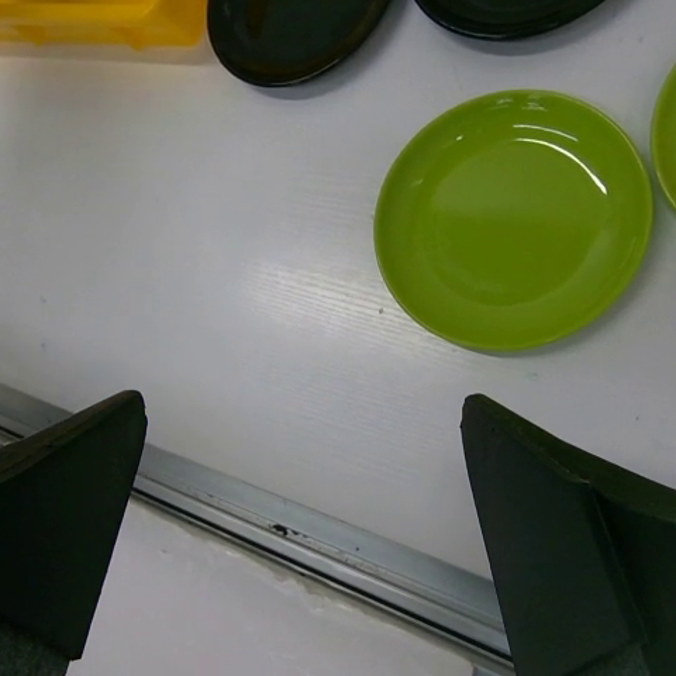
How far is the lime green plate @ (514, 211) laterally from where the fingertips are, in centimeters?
About 11.7 centimeters right, I think.
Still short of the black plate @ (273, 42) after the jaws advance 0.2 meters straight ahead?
Yes.
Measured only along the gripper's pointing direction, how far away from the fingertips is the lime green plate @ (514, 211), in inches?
7.2 inches forward.
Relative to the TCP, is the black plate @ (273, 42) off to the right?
No.
